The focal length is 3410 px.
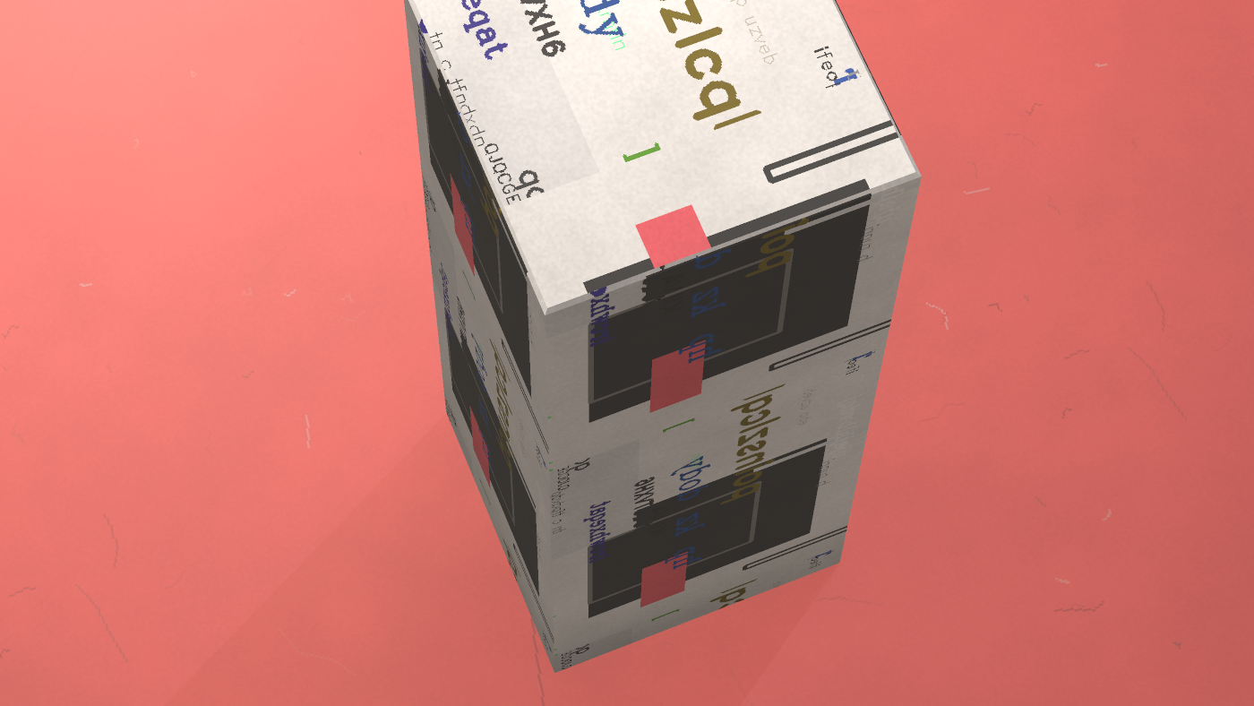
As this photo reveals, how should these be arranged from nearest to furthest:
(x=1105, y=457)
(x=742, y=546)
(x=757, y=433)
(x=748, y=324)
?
1. (x=748, y=324)
2. (x=757, y=433)
3. (x=742, y=546)
4. (x=1105, y=457)

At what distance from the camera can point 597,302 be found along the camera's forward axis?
1.888 feet

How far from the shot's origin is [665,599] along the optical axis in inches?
29.21

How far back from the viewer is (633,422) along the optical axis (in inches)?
24.98

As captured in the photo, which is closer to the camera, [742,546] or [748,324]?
[748,324]

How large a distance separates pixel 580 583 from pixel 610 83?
0.154 meters

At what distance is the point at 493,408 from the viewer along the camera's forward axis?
690 millimetres

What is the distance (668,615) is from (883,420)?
7.2 centimetres

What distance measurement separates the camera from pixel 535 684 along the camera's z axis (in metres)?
0.758

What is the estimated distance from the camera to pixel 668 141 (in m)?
0.583

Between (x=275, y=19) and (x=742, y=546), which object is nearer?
(x=742, y=546)

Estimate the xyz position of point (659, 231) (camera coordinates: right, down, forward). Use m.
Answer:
(0.006, -0.021, 0.577)

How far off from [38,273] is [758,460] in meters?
0.202

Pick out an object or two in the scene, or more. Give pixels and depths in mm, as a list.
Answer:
- box [657,291]: 582 mm

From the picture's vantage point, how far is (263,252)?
797 mm

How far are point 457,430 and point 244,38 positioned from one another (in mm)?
117

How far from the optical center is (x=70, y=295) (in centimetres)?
79.3

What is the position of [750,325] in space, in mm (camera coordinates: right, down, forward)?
(22, -5, 613)
